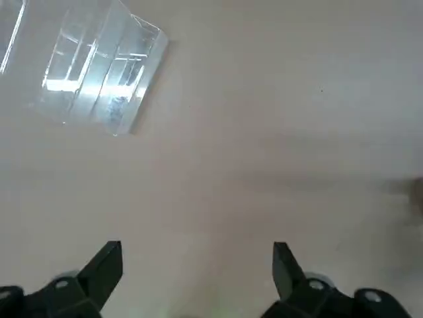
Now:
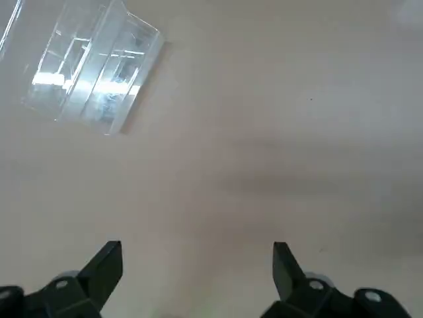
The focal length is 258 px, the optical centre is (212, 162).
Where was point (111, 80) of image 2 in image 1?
[117, 82]
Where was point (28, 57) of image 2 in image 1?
[36, 63]
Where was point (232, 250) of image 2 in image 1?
[244, 249]
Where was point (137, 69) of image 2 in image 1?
[141, 70]
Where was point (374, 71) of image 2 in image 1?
[389, 59]
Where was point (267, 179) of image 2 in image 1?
[278, 177]
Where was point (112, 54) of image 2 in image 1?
[116, 57]
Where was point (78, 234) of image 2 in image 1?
[91, 235]
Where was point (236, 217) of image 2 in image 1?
[247, 216]
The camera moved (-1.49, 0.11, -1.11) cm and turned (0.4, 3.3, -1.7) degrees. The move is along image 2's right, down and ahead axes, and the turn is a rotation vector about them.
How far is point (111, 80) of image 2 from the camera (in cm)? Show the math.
Same point in image 1: (117, 82)
Lens distortion: small
With the camera's turn undone = (117, 82) rotated by (-0.4, -3.3, 1.7) degrees = (102, 79)
Disparity in x = 102 - 111 = -9 px, too small to triangulate
Estimated depth ~ 57.5 cm
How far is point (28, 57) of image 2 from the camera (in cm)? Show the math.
Same point in image 1: (36, 63)
Lens distortion: small
With the camera's turn undone = (36, 63) rotated by (-0.4, -3.3, 1.7) degrees = (17, 55)
Disparity in x = 17 - 28 = -11 px
Pixels from centre = 17 - 212 = -195 px
Depth = (focal length * move right - pixels from centre * move ahead) / disparity = (258 * (-1.49) - (-195) * (-1.11)) / (-11) = (-384.42 - 216.45) / (-11) = -600.87 / (-11) = 54.6 cm
